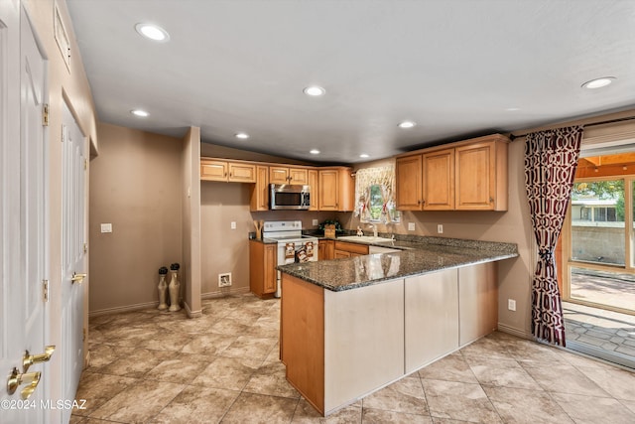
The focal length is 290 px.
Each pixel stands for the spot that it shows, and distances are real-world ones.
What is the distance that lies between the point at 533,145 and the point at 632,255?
206 cm

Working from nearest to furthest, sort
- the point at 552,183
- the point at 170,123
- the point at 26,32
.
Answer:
the point at 26,32
the point at 552,183
the point at 170,123

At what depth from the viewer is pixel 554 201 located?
9.61 ft

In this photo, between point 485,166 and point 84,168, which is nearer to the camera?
point 84,168

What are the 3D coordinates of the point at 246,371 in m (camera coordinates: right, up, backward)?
(-0.61, -1.36, -2.49)

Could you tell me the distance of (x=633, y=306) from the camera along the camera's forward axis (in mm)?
3650

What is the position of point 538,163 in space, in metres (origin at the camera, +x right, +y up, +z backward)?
(2.29, 0.50, -3.03)

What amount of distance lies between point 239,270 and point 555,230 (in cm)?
417

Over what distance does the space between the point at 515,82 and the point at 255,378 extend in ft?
9.94

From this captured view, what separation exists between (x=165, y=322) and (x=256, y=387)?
1.90 meters

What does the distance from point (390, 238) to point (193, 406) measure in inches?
141

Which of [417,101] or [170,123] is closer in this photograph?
[417,101]

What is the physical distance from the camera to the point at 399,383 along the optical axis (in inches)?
91.9

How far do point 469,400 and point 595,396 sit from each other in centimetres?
97

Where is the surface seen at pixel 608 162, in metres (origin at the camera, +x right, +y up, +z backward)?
(3.63, 0.62, -3.65)

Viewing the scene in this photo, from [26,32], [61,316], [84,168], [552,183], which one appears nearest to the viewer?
[26,32]

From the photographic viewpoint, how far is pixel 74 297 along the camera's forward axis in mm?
2006

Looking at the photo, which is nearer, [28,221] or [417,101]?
[28,221]

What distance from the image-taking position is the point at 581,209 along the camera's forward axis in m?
3.87

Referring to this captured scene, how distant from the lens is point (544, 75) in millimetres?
2008

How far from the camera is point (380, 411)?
2.01 m

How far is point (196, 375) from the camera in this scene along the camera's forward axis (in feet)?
7.99

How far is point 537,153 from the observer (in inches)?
119
